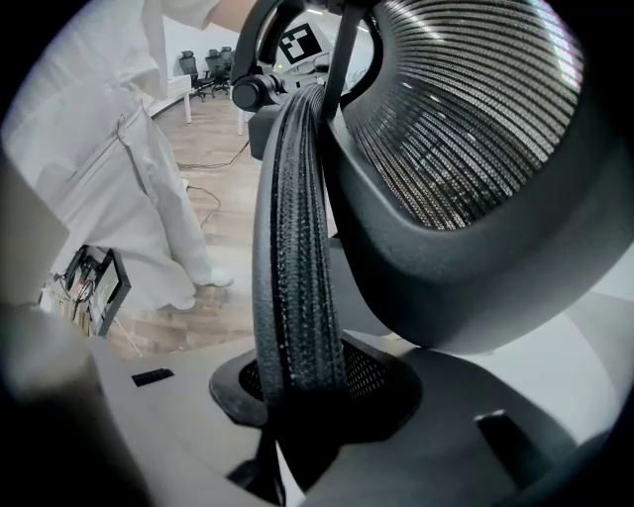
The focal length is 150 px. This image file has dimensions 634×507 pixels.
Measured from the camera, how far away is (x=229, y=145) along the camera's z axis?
131.5 centimetres

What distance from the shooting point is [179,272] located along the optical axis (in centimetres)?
73.8

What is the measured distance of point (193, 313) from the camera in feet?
2.244

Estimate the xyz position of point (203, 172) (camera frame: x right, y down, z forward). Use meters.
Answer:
(-1.039, -0.720, 1.071)

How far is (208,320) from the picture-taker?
27.62 inches

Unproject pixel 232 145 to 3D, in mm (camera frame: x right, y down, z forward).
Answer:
(-955, -1194, 1326)

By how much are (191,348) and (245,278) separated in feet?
1.720

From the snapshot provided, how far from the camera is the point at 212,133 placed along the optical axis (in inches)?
52.08

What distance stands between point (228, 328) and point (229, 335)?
0.131 ft

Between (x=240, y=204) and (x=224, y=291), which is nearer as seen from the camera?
(x=224, y=291)

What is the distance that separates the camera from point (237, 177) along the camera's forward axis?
3.816 ft

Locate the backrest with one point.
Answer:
[466, 110]

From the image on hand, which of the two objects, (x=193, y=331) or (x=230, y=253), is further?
(x=230, y=253)

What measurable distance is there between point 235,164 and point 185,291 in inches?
47.09

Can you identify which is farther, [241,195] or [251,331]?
[241,195]

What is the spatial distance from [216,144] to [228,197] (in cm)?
90.0

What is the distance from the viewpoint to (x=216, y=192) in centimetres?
103.9

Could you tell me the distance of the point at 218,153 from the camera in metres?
1.215
